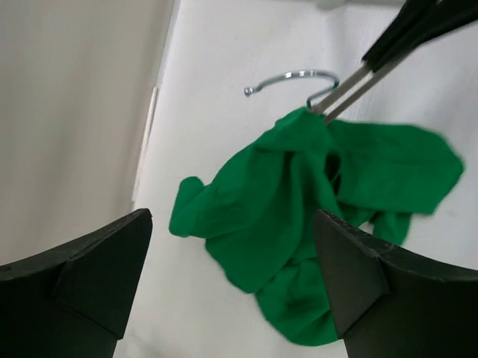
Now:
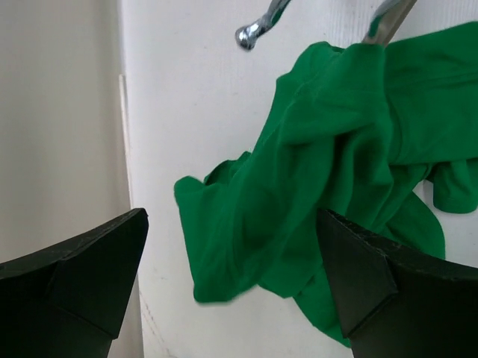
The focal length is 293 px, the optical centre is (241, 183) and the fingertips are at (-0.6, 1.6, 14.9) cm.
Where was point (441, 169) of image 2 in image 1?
[379, 216]
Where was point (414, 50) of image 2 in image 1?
[375, 131]
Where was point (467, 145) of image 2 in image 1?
[396, 203]
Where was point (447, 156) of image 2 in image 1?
[383, 207]
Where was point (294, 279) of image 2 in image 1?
[256, 277]
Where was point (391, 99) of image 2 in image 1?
[353, 159]
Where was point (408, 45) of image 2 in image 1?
[371, 127]
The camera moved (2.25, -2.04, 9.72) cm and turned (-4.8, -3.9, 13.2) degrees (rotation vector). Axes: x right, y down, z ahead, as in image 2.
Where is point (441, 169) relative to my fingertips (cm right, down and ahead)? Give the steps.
Match in image 1: (379, 216)
Lens distortion: small
With the camera's turn undone = (379, 216) rotated by (4.8, 3.9, -13.2) degrees = (405, 156)
Disparity in x = 405 - 441 = -36 px
Pixels from centre = 405 - 241 = 164 px
Depth = (focal length × move right - pixels from centre × move ahead) / disparity = (293 × 2.25 - 164 × 9.72) / (-36) = (659.25 - 1594.08) / (-36) = -934.83 / (-36) = 26.0 cm
Right of the camera ≈ 18.0 cm
Down from the camera ≈ -1.2 cm
Offset = (right, down, depth) - fingertips = (18.0, -1.2, 26.0) - (-0.6, 1.6, 14.9) = (18.6, -2.8, 11.1) cm
Would the fingertips close on that exact spot? no
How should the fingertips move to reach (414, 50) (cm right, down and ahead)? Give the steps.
Match in image 1: (375, 131)
Lens distortion: small
With the camera's turn undone = (375, 131) rotated by (4.8, 3.9, -13.2) degrees = (384, 70)
Disparity in x = 384 - 414 = -30 px
Pixels from centre = 384 - 241 = 143 px
Depth = (focal length × move right - pixels from centre × move ahead) / disparity = (293 × 2.25 - 143 × 9.72) / (-30) = (659.25 - 1389.96) / (-30) = -730.71 / (-30) = 24.4 cm
Right of the camera ≈ 14.6 cm
Down from the camera ≈ -11.2 cm
Offset = (right, down, depth) - fingertips = (14.6, -11.2, 24.4) - (-0.6, 1.6, 14.9) = (15.2, -12.8, 9.5) cm
Would the fingertips close on that exact spot? no
